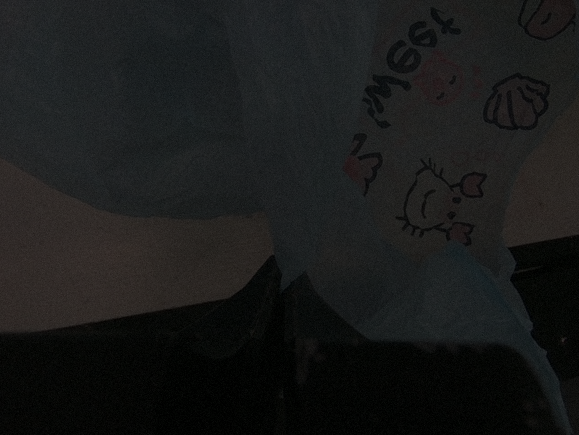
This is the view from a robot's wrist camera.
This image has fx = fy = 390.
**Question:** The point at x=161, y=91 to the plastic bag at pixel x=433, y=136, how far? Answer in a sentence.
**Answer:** I'd say 7.6 inches.

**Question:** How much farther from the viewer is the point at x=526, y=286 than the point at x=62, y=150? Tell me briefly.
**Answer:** Close to 6.4 inches.

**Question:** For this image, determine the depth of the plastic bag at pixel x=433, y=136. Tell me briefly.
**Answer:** 11.4 inches, roughly.

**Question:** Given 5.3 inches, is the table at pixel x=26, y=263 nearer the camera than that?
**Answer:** Nope

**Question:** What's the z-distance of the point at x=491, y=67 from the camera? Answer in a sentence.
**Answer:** It's about 11.1 inches away.

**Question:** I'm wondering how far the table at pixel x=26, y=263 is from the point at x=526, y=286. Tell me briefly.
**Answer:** Around 16.8 inches, point to point.

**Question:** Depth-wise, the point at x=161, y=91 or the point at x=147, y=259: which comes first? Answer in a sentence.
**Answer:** The closer one is the point at x=161, y=91.

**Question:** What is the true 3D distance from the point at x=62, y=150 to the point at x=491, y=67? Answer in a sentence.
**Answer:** That's roughly 11.3 inches.

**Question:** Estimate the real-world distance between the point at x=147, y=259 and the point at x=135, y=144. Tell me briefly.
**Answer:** 4.1 inches

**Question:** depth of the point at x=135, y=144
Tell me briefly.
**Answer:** Close to 8.6 inches.

